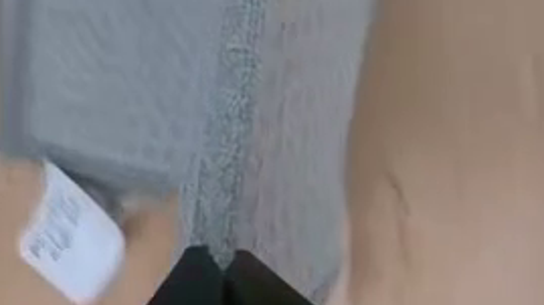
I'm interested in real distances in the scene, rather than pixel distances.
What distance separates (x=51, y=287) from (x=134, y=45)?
10.0 cm

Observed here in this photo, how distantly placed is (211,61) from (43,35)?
60 millimetres

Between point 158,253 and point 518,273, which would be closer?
point 518,273

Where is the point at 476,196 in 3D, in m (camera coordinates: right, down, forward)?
(0.051, 0.012, 0.179)

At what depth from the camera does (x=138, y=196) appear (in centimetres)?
21.2

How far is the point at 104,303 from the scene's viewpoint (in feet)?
0.75

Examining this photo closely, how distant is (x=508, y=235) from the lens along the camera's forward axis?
0.586 ft

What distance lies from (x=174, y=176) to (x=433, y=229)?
77 millimetres

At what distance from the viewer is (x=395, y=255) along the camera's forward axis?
0.622 ft

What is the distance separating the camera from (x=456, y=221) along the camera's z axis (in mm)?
182

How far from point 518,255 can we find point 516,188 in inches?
0.71

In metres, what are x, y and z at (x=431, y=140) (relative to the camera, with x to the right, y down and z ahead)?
(0.040, -0.003, 0.178)

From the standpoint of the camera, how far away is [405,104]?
7.00 inches

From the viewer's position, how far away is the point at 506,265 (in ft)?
0.59

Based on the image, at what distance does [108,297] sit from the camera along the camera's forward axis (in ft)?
0.74

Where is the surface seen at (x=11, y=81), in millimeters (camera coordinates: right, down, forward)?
(-90, -25, 216)

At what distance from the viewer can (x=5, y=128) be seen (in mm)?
222

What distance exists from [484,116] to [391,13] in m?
0.03

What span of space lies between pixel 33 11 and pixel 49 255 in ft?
0.29
